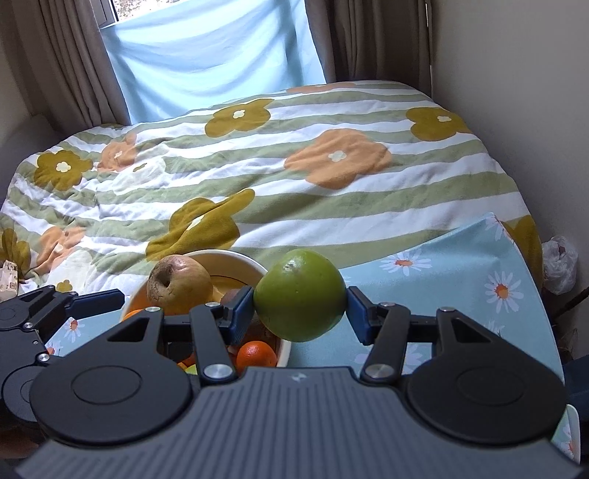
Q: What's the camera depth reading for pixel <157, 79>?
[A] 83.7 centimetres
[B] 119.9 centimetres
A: B
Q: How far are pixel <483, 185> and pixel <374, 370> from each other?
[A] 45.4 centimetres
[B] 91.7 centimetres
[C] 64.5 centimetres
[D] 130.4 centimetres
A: C
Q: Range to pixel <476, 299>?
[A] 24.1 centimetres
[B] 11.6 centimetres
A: A
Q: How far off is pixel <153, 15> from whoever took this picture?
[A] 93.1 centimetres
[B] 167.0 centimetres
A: A
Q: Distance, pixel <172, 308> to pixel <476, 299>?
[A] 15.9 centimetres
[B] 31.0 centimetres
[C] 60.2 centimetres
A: B
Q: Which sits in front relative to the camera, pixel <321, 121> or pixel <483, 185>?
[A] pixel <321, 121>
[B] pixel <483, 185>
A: B
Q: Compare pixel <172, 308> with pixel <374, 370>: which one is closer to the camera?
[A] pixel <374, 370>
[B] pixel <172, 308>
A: A
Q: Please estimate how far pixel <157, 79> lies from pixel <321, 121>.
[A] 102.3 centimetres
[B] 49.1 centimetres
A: A
